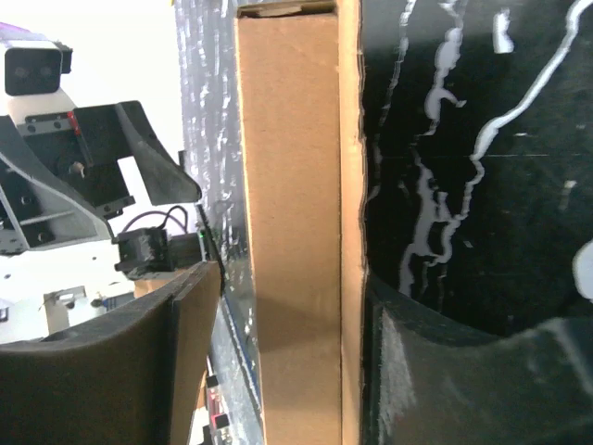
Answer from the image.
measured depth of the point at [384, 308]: 0.091 m
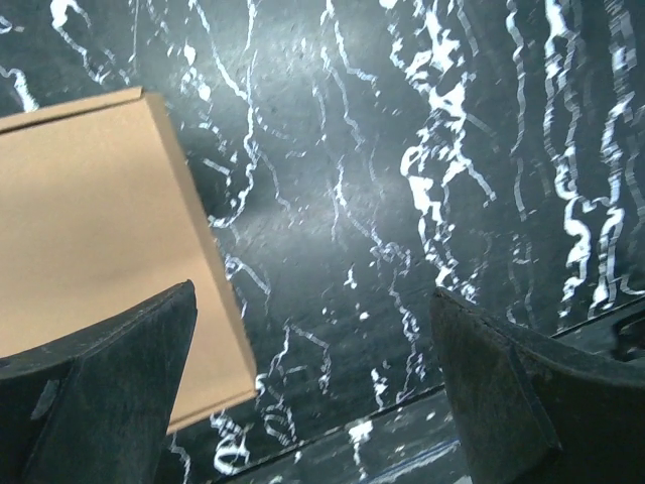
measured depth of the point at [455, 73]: 0.279 m
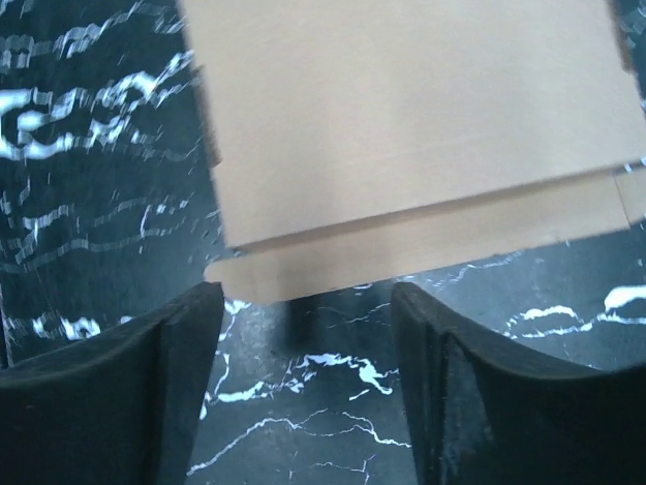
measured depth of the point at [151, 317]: 0.108 m
